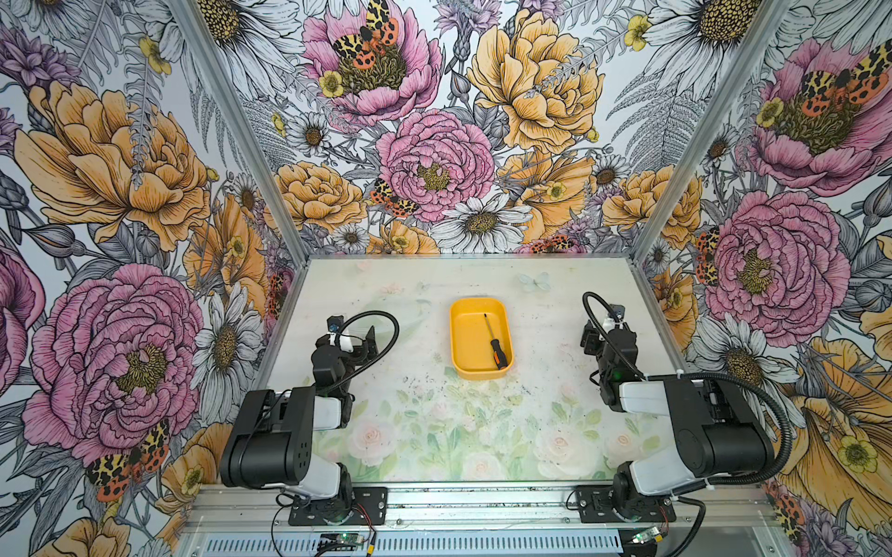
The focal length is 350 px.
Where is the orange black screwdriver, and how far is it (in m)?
(501, 363), 0.945 m
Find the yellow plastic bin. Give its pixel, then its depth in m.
(472, 353), 0.984 m
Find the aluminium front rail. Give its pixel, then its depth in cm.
(409, 506), 76.6 cm
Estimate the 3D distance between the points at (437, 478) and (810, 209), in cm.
93.1
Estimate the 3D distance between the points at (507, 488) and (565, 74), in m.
0.972
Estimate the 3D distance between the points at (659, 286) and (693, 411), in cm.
79.2
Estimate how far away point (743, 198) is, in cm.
82.8
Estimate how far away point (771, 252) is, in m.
0.755
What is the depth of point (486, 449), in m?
0.833
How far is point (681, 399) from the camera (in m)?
0.492
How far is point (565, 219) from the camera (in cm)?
116.8
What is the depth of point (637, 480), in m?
0.645
